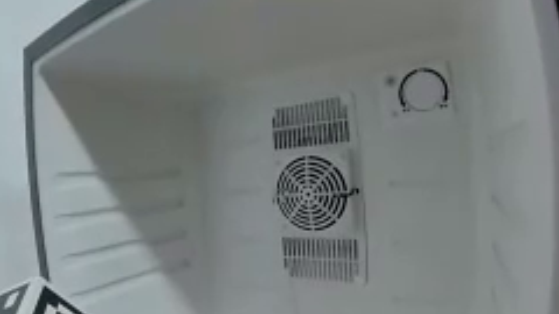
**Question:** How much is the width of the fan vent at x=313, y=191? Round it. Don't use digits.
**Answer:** Three inches

